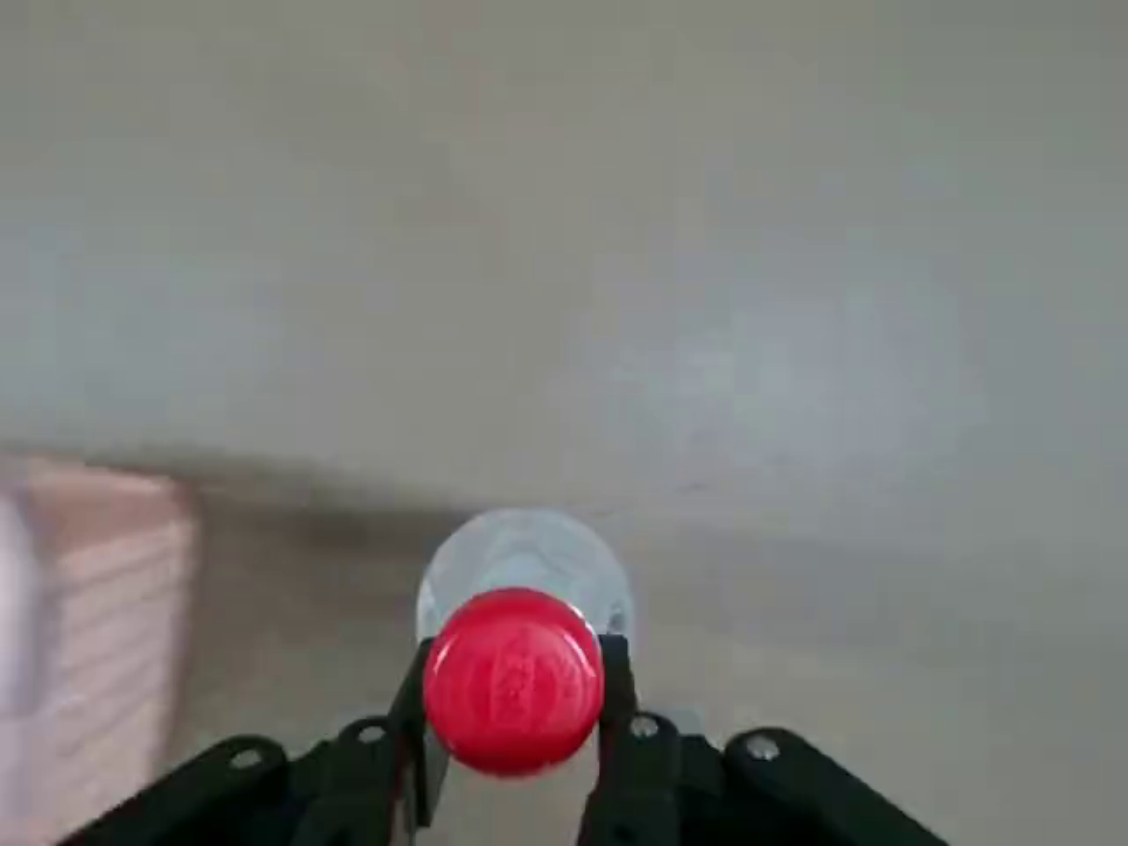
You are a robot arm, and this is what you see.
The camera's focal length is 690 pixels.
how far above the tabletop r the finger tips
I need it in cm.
The tool tip's height over the tabletop is 29.5 cm.

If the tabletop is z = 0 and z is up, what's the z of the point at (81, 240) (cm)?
The point at (81, 240) is 0.0 cm above the tabletop.

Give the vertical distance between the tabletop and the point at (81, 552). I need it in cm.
The point at (81, 552) is 13.6 cm above the tabletop.

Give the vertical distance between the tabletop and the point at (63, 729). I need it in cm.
Measured up from the tabletop, the point at (63, 729) is at 14.1 cm.

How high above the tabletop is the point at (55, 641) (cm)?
Measured up from the tabletop, the point at (55, 641) is at 15.4 cm.

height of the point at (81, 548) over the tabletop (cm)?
Measured up from the tabletop, the point at (81, 548) is at 13.6 cm.

